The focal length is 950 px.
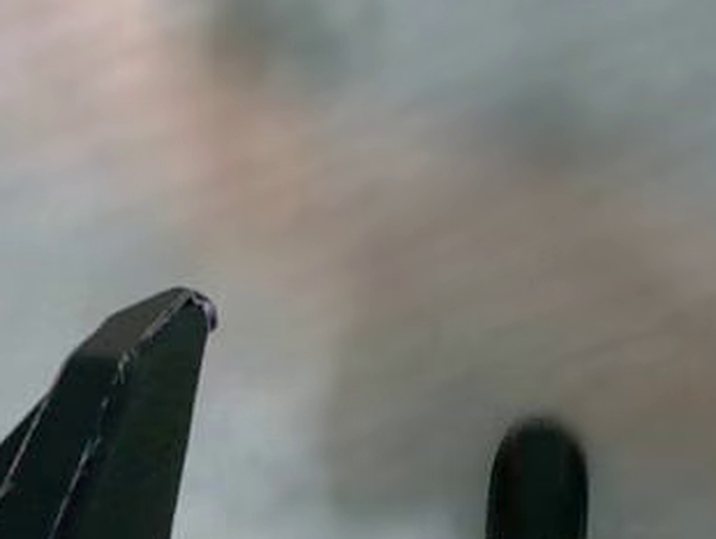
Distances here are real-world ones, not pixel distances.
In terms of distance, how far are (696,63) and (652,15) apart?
0.172 feet

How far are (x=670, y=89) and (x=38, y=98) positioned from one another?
19.76 inches

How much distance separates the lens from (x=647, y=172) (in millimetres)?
725

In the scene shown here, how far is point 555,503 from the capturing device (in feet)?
2.050

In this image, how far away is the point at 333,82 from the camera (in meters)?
0.734

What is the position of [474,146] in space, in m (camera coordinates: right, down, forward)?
(0.091, -0.096, 0.727)

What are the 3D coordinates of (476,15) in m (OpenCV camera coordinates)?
(0.095, -0.203, 0.734)

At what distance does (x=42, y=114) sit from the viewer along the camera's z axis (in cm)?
75.1

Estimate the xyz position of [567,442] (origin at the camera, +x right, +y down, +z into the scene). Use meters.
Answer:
(0.149, 0.122, 0.677)

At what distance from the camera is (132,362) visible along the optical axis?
89 mm

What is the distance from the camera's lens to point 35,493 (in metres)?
0.076

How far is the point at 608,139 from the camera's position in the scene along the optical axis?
72.7cm

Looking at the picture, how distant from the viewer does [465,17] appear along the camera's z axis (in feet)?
2.407

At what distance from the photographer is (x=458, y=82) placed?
0.731 meters
